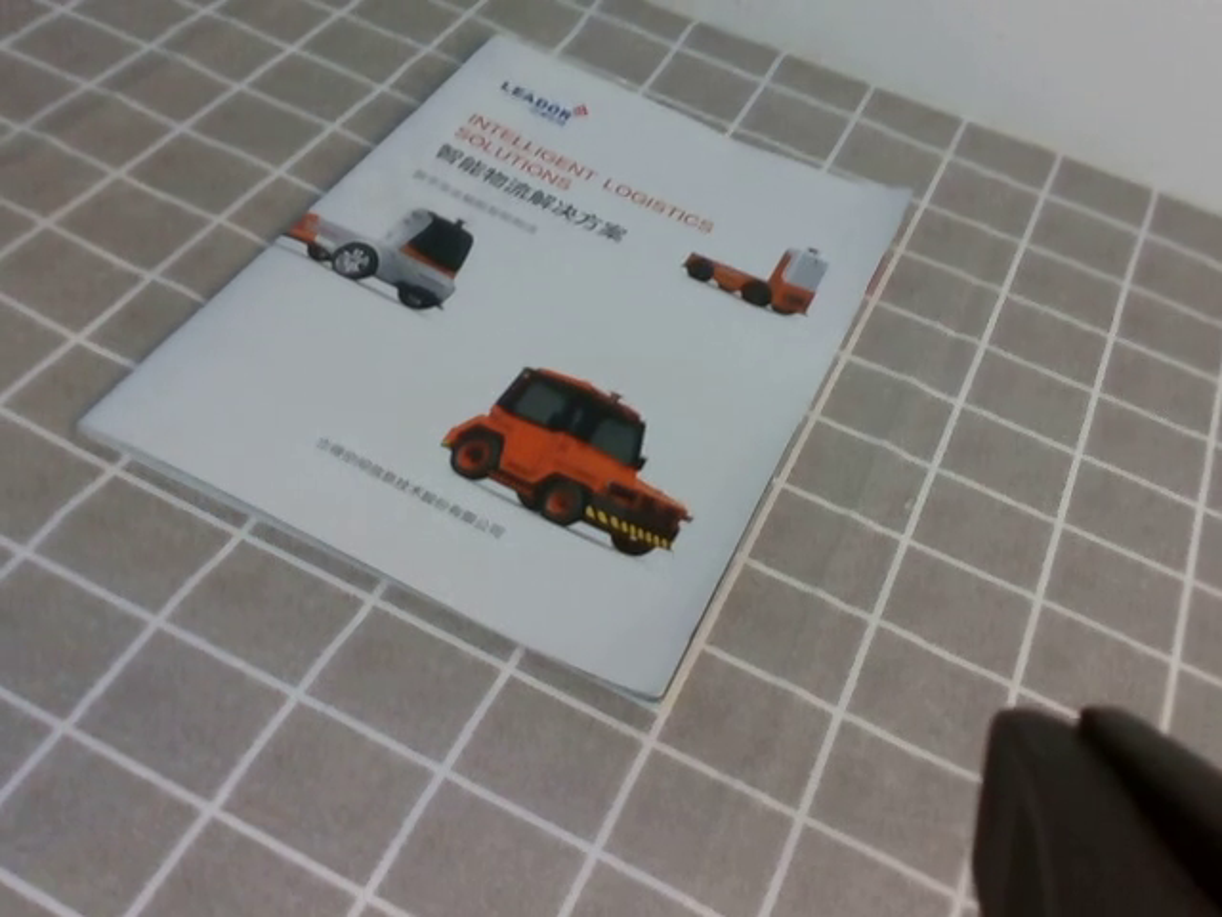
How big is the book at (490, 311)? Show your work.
Actual size: about 21.6 cm
Endpoints: (296, 219), (786, 452)
Size in the image = sqrt((786 - 296)^2 + (452 - 219)^2) = 543 px
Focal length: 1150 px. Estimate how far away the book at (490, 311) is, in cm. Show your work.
Depth = focal length * actual size / size in the image = 1150 * 21.6 / 543 = 45.7 cm
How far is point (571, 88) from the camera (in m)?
0.55
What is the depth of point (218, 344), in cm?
42.1
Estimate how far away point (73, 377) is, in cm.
40.3
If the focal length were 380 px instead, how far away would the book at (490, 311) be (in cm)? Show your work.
Depth = focal length * actual size / size in the image = 380 * 21.6 / 543 = 15.1 cm
